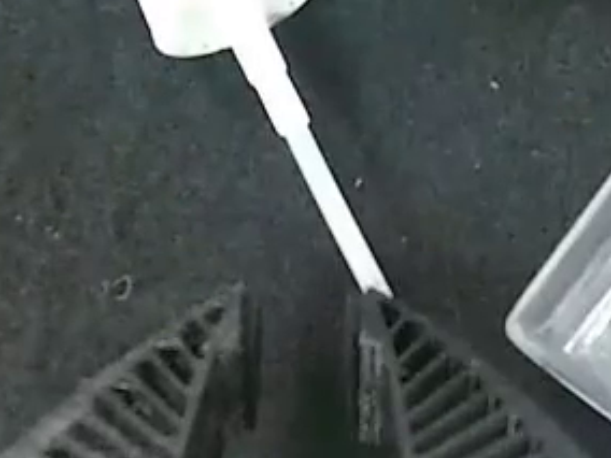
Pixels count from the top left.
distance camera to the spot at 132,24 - 0.137 meters
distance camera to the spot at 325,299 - 0.134 meters
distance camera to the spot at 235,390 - 0.118 meters
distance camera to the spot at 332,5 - 0.136 meters
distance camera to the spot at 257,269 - 0.134 meters
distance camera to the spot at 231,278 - 0.135 meters
